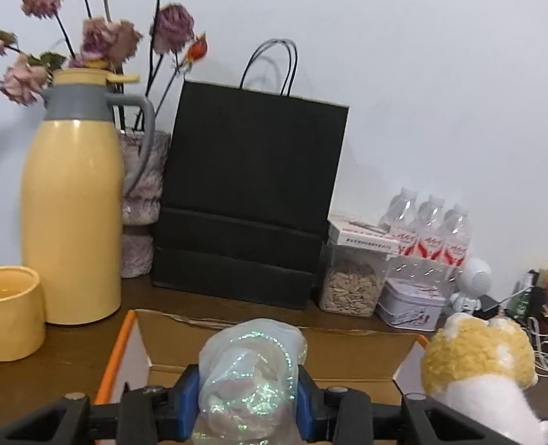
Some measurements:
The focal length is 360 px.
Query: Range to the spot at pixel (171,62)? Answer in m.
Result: The camera is 0.581 metres from the spot at pixel (171,62).
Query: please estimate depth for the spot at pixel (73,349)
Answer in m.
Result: Depth: 0.341 metres.
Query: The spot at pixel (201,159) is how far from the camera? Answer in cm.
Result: It's about 52.7 centimetres away.
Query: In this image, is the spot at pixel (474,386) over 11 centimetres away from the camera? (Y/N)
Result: Y
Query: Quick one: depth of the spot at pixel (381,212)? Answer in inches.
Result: Roughly 26.4 inches from the viewpoint.
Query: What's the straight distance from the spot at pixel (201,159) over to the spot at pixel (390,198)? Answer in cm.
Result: Straight line: 36.0 centimetres.
